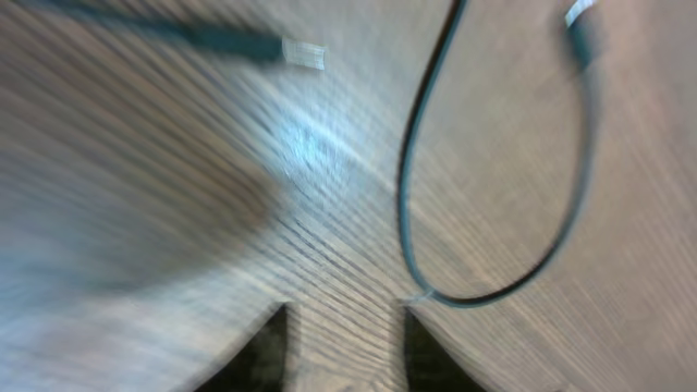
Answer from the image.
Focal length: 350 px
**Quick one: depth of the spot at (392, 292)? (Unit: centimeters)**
~18.0 centimeters.

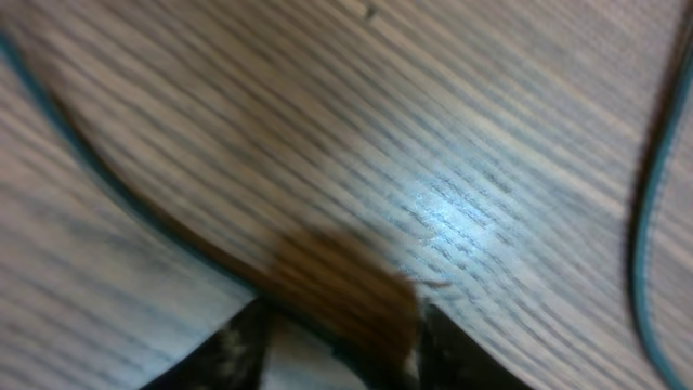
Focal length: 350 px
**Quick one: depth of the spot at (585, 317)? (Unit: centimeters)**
~10.8 centimeters.

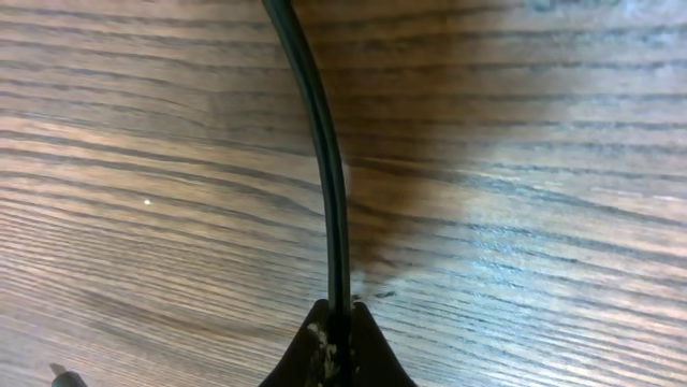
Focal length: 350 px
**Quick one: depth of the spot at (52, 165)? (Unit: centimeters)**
~11.3 centimeters.

